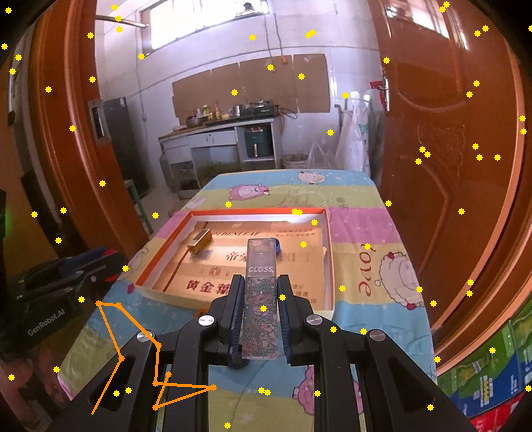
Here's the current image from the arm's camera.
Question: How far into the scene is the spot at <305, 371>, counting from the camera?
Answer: 18.2 centimeters

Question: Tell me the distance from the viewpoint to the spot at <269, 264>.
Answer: 13.2 centimeters

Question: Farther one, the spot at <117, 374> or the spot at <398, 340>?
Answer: the spot at <398, 340>

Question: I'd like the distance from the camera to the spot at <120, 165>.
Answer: 210.8 centimeters

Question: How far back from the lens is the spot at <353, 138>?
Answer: 125.7 centimeters

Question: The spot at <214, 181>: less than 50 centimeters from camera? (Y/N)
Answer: N

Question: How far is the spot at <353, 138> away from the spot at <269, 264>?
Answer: 145.2 centimeters

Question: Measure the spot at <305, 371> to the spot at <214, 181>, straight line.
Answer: 64.3 centimeters

